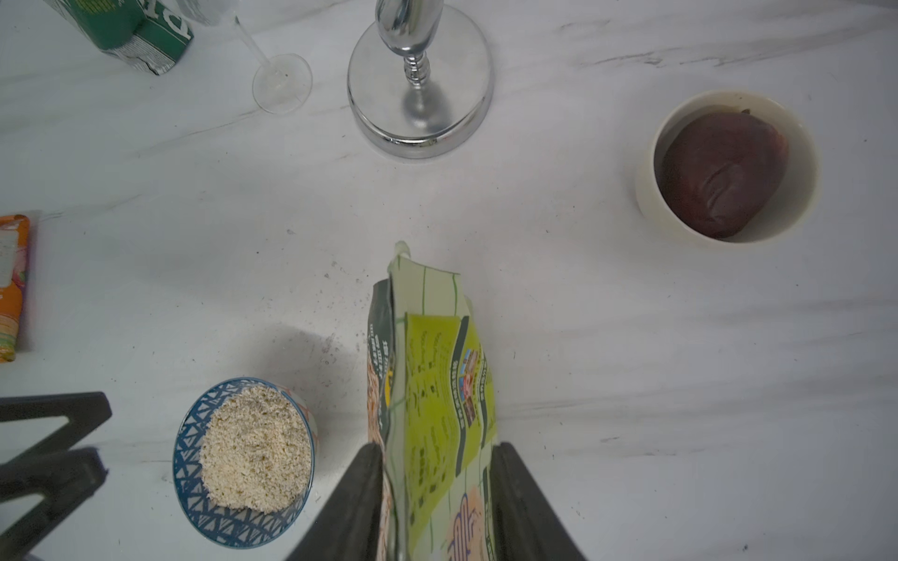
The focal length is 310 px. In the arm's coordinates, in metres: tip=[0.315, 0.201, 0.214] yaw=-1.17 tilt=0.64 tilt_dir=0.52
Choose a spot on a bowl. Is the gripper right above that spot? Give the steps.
Bowl: at (244, 528)
Spot straight below the gripper: (456, 379)
Error right in the image ≈ -0.167 m
Error up in the image ≈ -0.107 m
Image right, in the arm's axes = (cos(yaw), sin(yaw)) = (cos(-1.17), sin(-1.17)) = (0.390, -0.921)
Image up, in the arm's axes = (-sin(yaw), cos(yaw)) = (0.921, 0.390)
Move = error right × image right + error up × image up = -0.167 × (0.390, -0.921) + (-0.107) × (0.921, 0.390) = (-0.164, 0.112) m
Target = tip + move = (0.315, 0.201) + (-0.164, 0.112) = (0.151, 0.313) m
Distance to move = √((-0.164)² + 0.112²) = 0.199 m
Lined up (within 0.02 m)? 0.199 ≥ 0.02, so no
